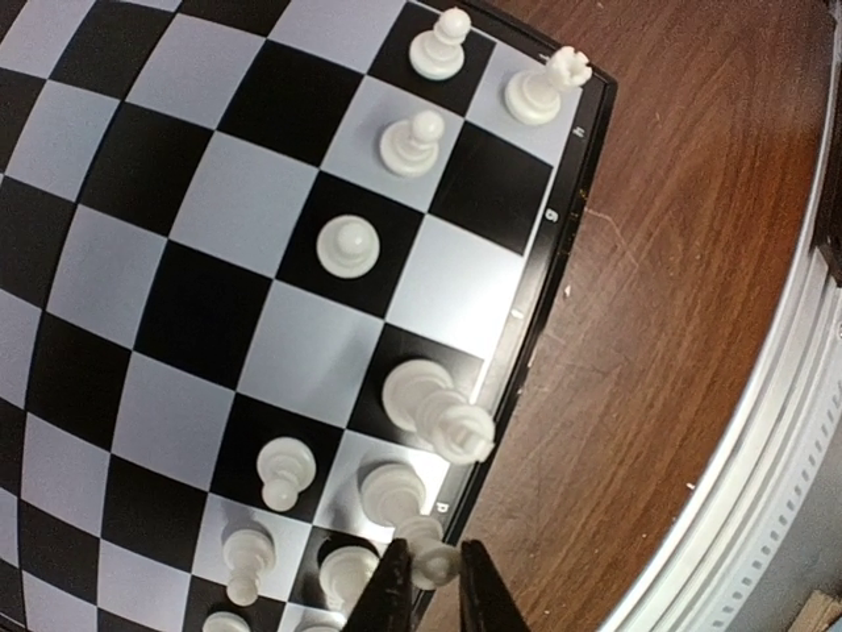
required TCP move to reach the white pawn at (437, 55):
left: 0cm, up: 11cm and forward: 7cm
fingertip aim correction toward the board at (186, 138):
left: 7cm and up: 9cm
the board at (186, 138) along-axis offset from the gripper tips:
5cm
